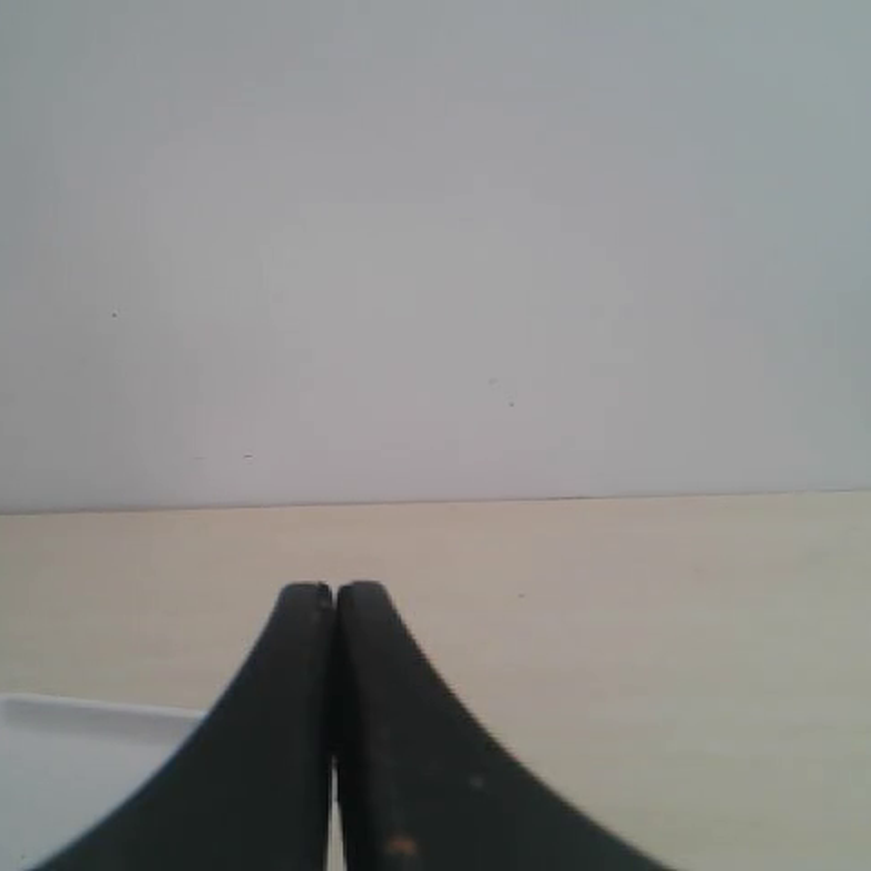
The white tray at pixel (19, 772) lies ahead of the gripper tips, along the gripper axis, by 253 mm.
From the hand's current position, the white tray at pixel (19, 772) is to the left.
